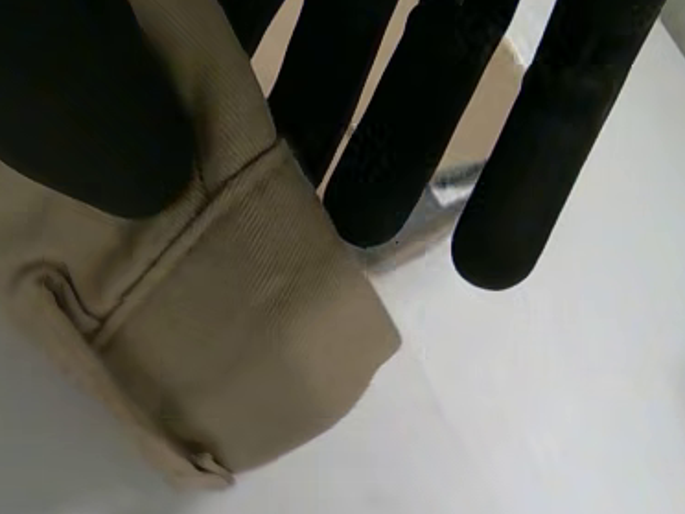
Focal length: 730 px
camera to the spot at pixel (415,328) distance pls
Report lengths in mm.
273 millimetres.
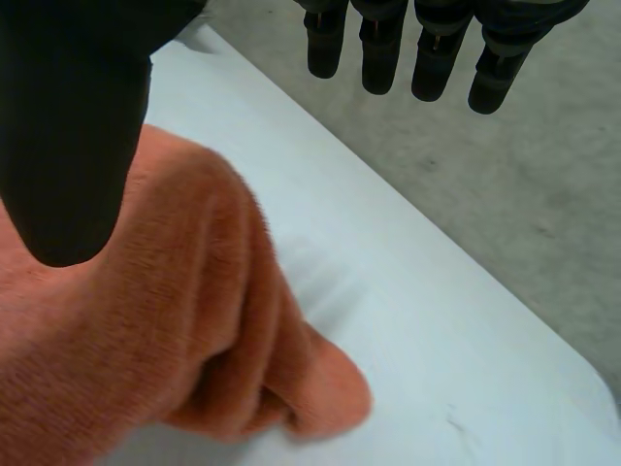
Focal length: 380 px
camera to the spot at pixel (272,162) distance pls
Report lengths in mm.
491 millimetres.
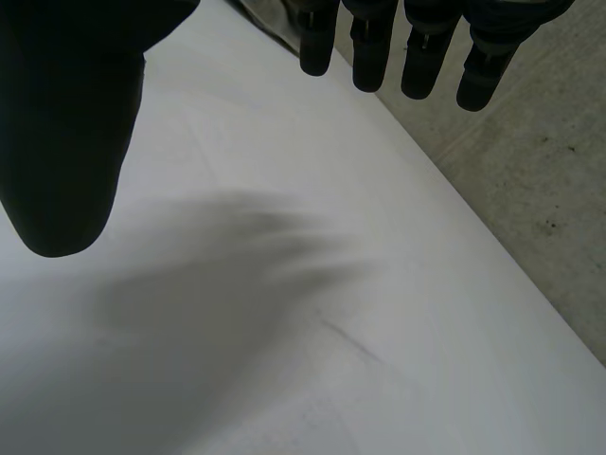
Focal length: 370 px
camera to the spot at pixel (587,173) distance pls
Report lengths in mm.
546 millimetres.
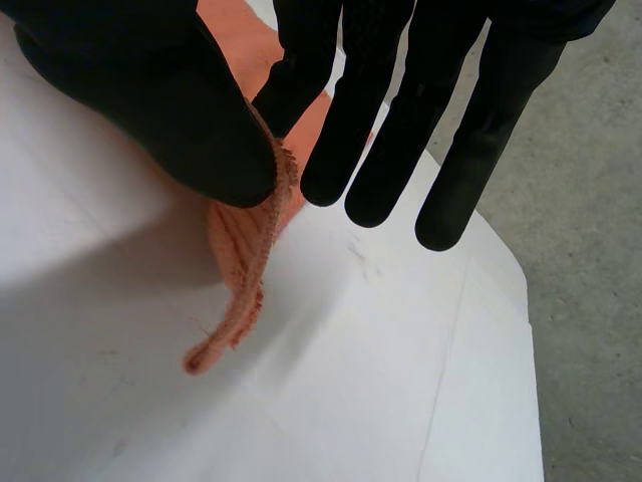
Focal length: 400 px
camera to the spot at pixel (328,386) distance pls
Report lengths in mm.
218 millimetres.
